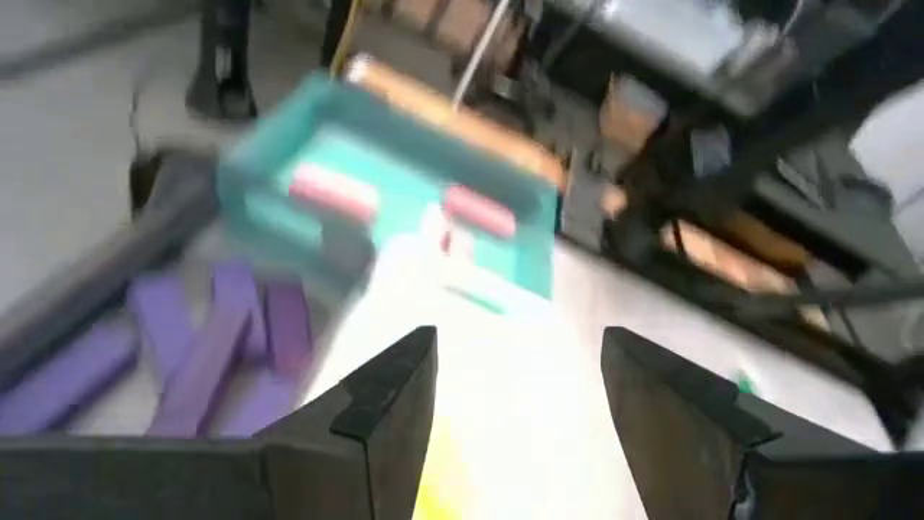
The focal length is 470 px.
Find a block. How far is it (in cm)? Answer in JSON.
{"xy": [78, 374], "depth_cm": 23.3}
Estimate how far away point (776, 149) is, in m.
0.378
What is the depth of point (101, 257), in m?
0.248
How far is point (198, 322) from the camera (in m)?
0.290
